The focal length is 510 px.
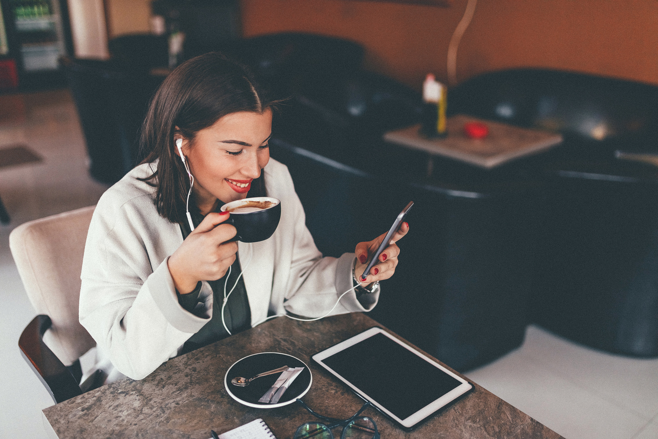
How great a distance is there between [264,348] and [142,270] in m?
0.29

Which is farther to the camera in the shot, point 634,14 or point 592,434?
point 634,14

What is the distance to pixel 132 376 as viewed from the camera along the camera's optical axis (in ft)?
2.97

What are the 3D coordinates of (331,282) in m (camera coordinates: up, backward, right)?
(-0.15, -1.18, 0.01)

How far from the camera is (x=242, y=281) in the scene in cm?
118

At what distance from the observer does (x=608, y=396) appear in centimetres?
197

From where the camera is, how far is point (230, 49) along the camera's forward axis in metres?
4.91

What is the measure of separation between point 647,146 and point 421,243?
1734 mm

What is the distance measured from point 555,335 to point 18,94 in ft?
25.3

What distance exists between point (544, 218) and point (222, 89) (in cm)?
173

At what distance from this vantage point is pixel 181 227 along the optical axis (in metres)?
1.08

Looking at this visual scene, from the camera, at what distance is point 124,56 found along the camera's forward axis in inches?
211

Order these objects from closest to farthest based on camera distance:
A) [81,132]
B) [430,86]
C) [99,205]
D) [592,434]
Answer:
[99,205], [592,434], [430,86], [81,132]

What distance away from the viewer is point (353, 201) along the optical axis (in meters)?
2.01

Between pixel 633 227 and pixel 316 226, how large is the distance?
1.29m

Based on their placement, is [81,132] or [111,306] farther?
[81,132]

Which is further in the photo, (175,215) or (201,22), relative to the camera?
(201,22)

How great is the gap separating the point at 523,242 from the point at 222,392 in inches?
56.7

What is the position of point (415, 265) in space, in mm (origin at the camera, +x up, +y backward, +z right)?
(-169, -1883, 318)

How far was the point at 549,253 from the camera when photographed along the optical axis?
2.27 m

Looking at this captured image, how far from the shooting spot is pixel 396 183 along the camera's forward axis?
1.78 meters

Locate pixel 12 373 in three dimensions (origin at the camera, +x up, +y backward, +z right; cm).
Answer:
(-62, -204, -127)

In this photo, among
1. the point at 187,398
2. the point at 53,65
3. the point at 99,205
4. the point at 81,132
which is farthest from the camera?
the point at 53,65
